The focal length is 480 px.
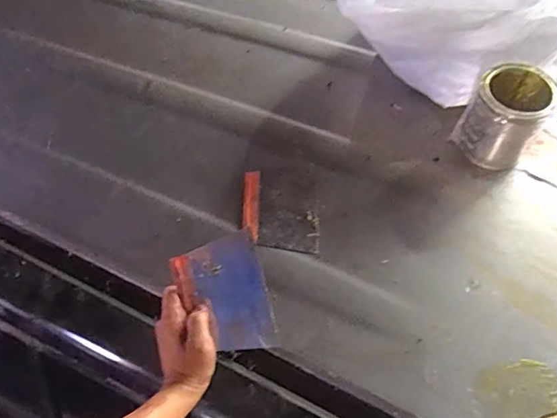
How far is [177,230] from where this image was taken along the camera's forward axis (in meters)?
0.69

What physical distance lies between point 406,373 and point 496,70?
41.2cm

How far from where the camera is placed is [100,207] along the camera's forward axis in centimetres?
72.5

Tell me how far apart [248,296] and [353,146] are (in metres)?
0.28

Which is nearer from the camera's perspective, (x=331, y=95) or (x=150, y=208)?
(x=150, y=208)

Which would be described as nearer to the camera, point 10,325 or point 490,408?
point 490,408

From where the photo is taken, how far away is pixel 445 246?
633 millimetres

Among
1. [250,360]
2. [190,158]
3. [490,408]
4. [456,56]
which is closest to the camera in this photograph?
[490,408]

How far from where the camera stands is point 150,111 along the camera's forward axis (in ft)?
2.67

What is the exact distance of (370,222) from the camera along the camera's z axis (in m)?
0.66

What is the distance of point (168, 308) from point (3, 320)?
325 millimetres

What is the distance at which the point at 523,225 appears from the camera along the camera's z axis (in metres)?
0.64

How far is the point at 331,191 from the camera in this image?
683 mm

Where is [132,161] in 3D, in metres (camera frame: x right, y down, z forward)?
(-0.233, -0.076, 0.774)

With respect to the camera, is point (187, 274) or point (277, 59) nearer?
point (187, 274)

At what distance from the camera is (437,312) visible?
59.2cm

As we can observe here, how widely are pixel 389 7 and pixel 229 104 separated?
0.28m

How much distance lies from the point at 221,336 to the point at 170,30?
24.06 inches

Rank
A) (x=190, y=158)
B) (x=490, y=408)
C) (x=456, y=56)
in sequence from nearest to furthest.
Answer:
(x=490, y=408), (x=456, y=56), (x=190, y=158)

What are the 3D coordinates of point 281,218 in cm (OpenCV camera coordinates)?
(0.5, 1.4, 67.6)

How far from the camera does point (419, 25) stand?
0.67m

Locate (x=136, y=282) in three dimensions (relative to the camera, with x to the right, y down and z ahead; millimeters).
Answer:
(-197, 102, 671)

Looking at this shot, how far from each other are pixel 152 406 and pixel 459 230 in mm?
435
